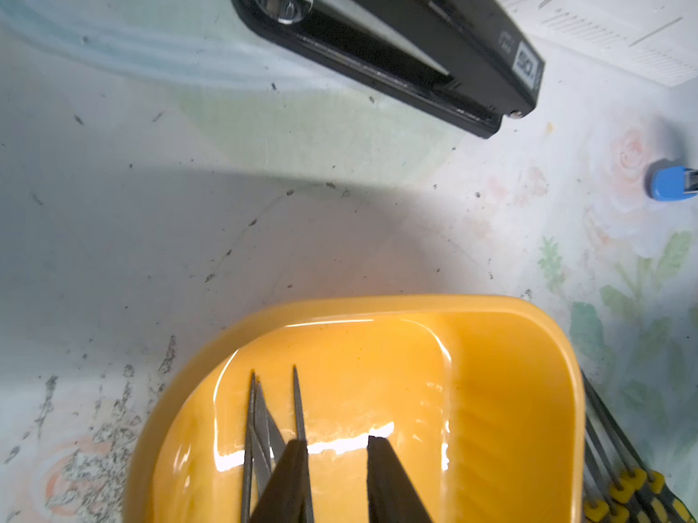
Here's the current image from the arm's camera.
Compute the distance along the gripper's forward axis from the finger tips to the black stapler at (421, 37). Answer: 8.9 centimeters
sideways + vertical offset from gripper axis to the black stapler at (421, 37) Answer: 3.4 centimeters right / 11.0 centimeters up
